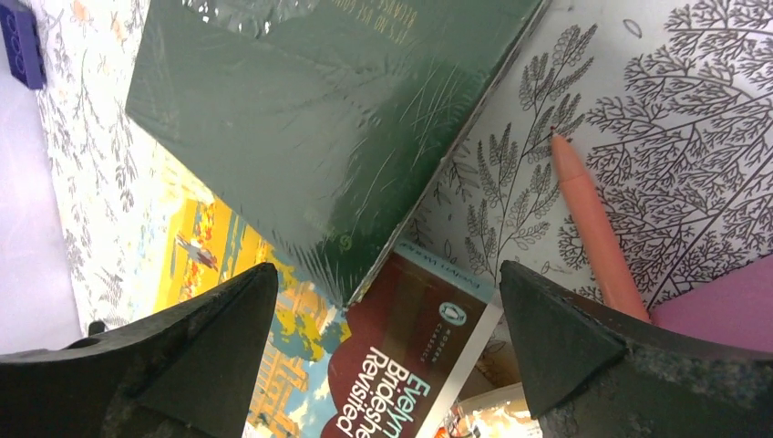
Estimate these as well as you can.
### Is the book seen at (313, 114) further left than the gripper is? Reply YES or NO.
YES.

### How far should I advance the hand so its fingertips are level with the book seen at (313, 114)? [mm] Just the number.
41

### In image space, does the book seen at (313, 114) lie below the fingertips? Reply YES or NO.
NO.

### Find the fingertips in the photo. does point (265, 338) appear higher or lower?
Lower.

